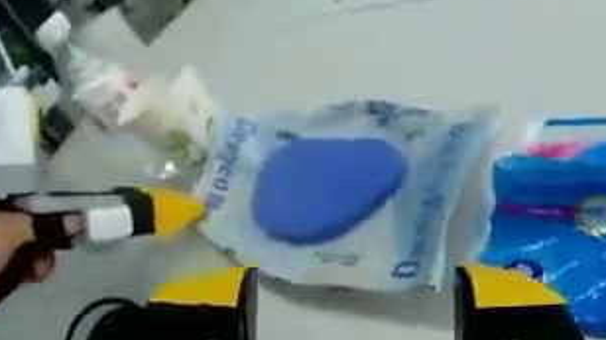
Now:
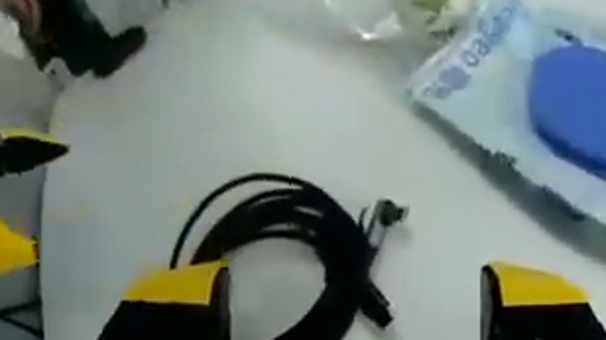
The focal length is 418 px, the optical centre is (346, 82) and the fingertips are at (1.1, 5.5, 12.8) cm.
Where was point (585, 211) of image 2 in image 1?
[281, 276]
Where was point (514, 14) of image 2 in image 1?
[242, 134]
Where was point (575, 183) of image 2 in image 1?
[278, 257]
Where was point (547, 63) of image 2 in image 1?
[269, 166]
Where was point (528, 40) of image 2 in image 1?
[257, 150]
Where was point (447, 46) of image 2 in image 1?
[204, 175]
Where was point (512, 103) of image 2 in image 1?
[246, 206]
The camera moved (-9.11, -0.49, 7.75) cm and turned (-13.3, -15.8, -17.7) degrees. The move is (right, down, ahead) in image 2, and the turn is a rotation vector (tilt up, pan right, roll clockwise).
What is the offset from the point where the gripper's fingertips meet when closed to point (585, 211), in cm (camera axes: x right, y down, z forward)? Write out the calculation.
Match in image 1: (281, 276)
Lens distortion: too large to triangulate
Depth by eye ≈ 13.8 cm
Right of the camera ≈ 9.3 cm
Down from the camera ≈ 5.0 cm
Offset = (right, down, depth) - fingertips = (9.3, 5.0, 13.8) - (1.1, 5.5, 12.8) = (8.2, -0.5, 1.0) cm
Is that point where the fingertips would close? no
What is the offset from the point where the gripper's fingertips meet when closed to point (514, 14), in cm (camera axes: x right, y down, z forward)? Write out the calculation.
Match in image 1: (242, 134)
Lens distortion: too large to triangulate
Depth by eye ≈ 24.0 cm
Right of the camera ≈ 10.3 cm
Down from the camera ≈ -4.2 cm
Offset = (right, down, depth) - fingertips = (10.3, -4.2, 24.0) - (1.1, 5.5, 12.8) = (9.2, -9.7, 11.2) cm
Is that point where the fingertips would close? no
